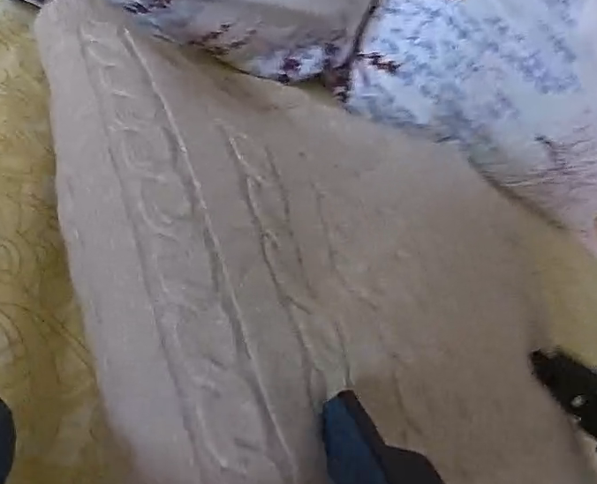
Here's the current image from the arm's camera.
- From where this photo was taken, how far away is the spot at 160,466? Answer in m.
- ~0.099 m
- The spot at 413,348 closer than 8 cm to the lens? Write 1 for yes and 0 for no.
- 0
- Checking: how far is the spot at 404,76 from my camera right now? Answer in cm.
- ~32.7 cm
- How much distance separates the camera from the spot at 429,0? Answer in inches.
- ~12.4 in
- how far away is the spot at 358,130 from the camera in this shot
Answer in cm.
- ~25.2 cm
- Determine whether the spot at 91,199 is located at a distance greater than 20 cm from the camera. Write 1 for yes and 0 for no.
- 0
